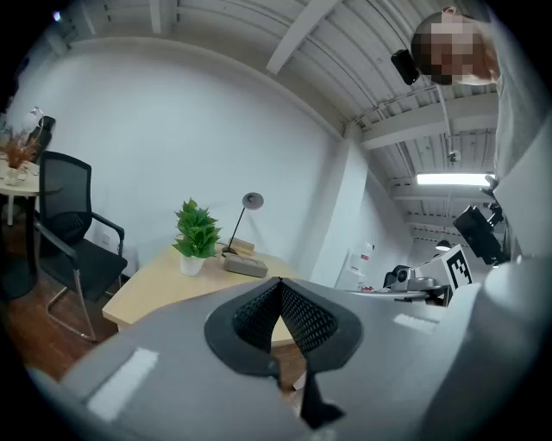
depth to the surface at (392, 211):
283.5 cm.
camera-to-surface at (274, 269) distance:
94.9 cm.
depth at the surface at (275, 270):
93.4 cm.
